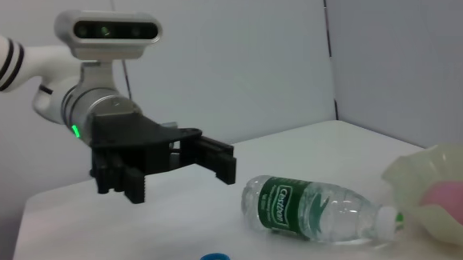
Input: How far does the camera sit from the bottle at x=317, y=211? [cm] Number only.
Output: 50.9
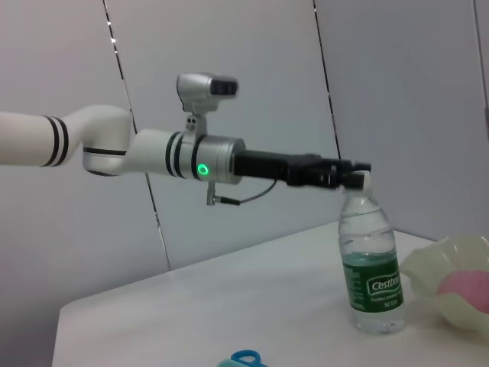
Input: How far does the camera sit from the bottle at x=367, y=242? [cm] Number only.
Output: 49.8
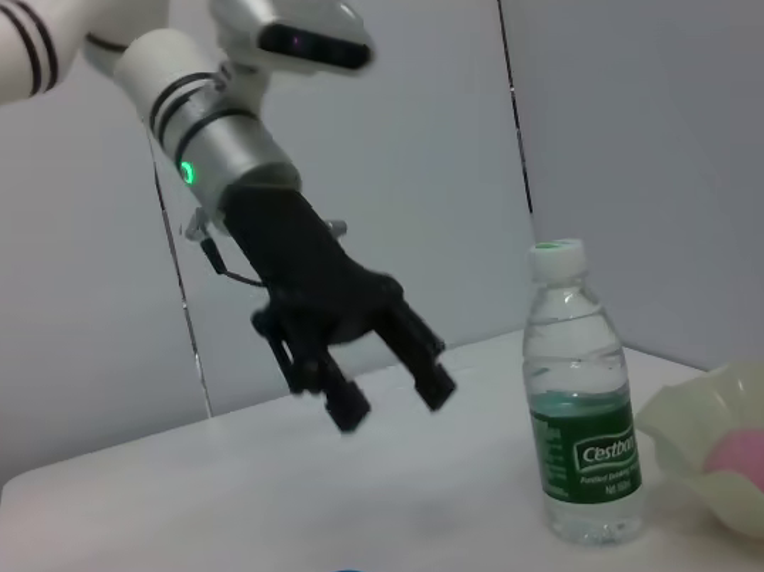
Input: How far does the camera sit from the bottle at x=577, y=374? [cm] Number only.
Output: 49.6
